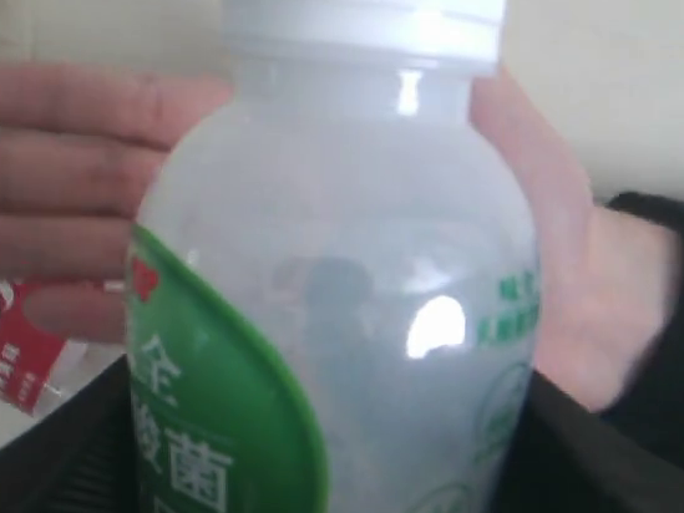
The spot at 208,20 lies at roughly 22.1 centimeters from the camera.
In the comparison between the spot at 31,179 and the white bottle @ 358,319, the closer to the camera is the white bottle @ 358,319.
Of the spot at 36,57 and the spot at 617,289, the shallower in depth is the spot at 617,289.
